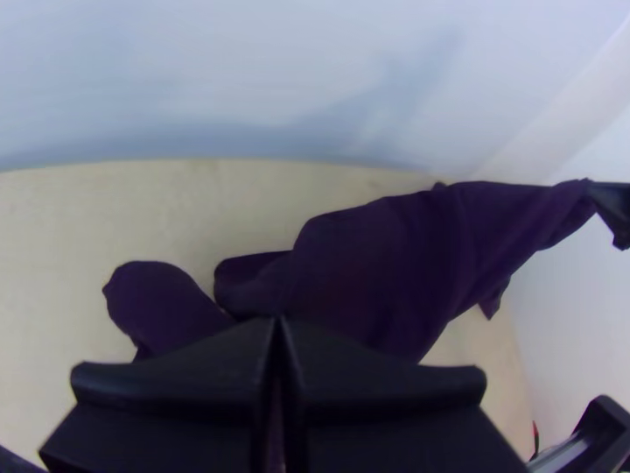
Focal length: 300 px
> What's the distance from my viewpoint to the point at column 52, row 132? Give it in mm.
273
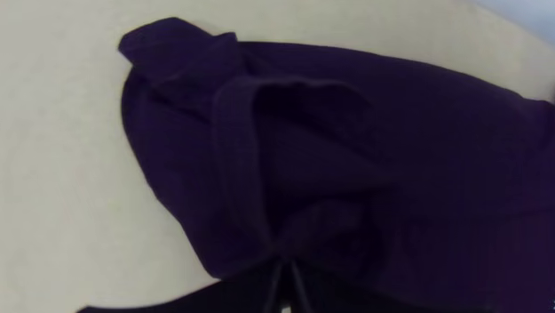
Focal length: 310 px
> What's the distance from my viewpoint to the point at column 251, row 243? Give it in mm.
179
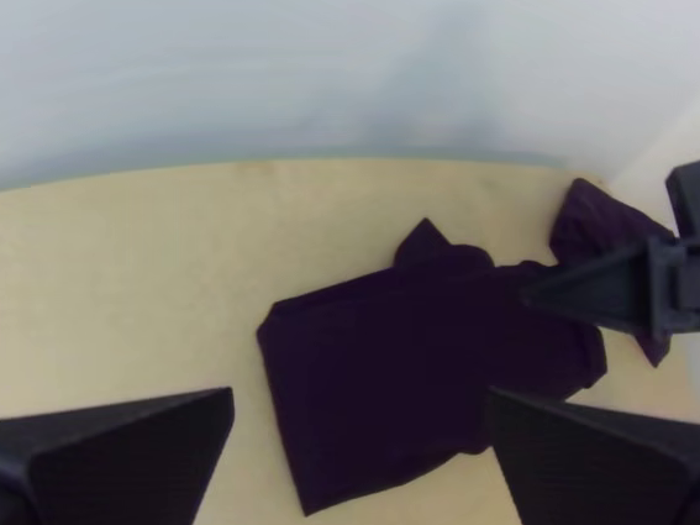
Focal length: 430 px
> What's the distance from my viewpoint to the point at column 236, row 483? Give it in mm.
296
